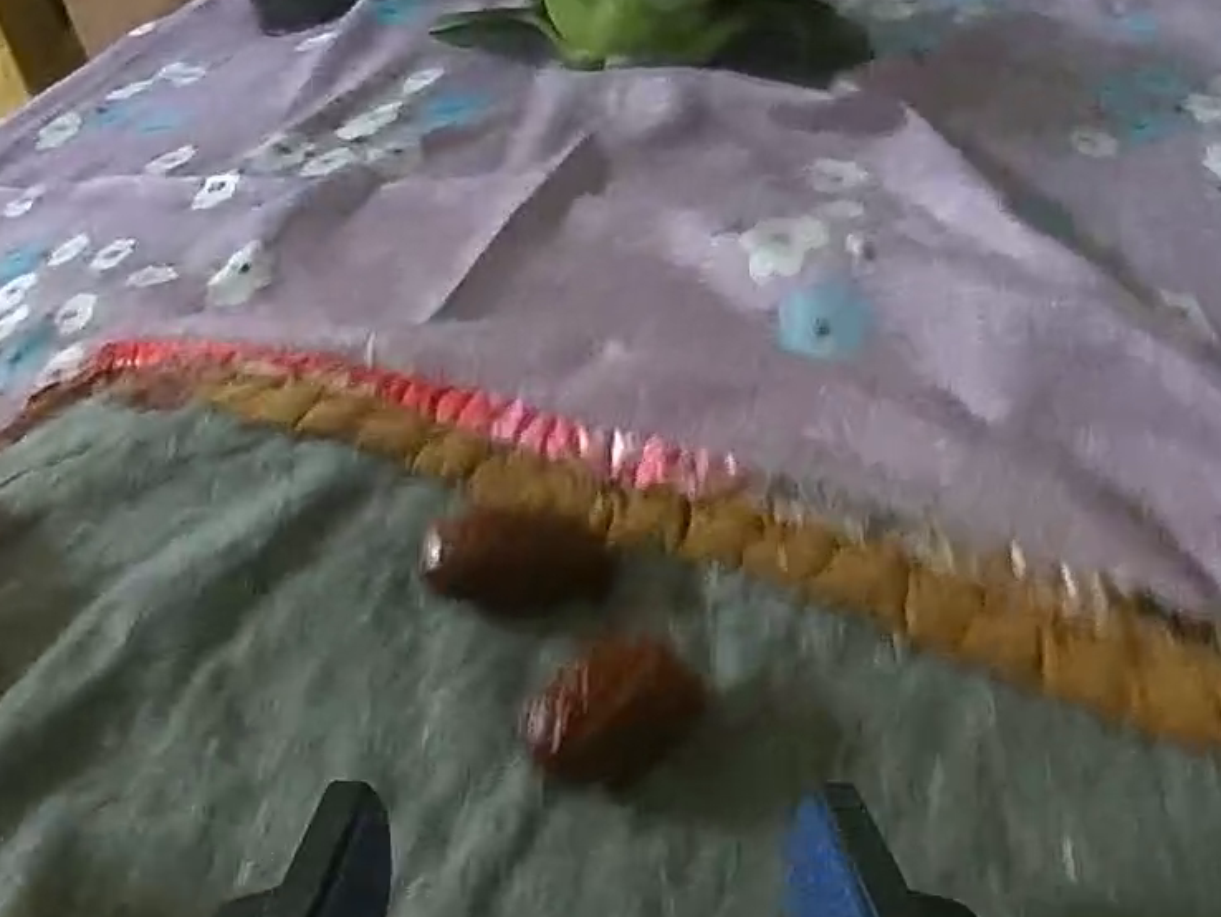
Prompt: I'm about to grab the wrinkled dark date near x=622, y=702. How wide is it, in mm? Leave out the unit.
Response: 25

